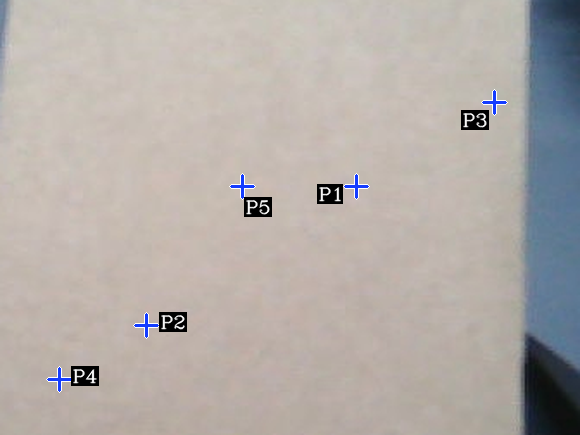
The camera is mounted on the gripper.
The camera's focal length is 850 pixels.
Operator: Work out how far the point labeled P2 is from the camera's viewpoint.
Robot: Approximately 7.7 centimeters
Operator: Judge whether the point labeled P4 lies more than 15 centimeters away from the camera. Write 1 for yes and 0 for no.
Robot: 0
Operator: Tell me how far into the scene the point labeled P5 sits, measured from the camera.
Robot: Approximately 7.8 centimeters
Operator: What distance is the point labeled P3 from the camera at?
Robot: Approximately 8.0 centimeters
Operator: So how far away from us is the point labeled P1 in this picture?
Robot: Approximately 7.9 centimeters
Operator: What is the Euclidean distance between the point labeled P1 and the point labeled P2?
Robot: Approximately 2.3 centimeters
